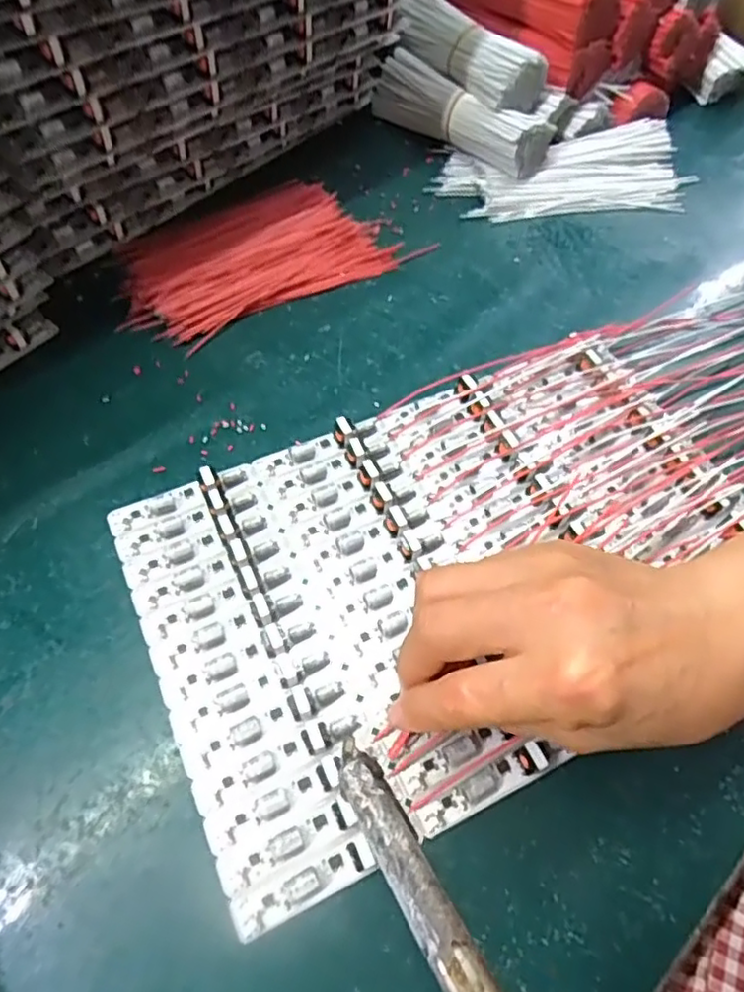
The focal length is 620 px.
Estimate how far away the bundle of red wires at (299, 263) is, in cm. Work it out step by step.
Edges: (127, 326), (376, 223)
Physical span: about 17.3 cm
Span in the image = sqrt((376 - 127)^2 + (326 - 223)^2) = 269 px
Depth = focal length * physical span / span in the image = 620 * 17.3 / 269 = 39.9 cm
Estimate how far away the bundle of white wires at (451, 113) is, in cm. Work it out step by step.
Edges: (379, 78), (543, 159)
Physical span: about 13.6 cm
Span in the image = sqrt((543 - 379)^2 + (159 - 78)^2) = 183 px
Depth = focal length * physical span / span in the image = 620 * 13.6 / 183 = 46.1 cm
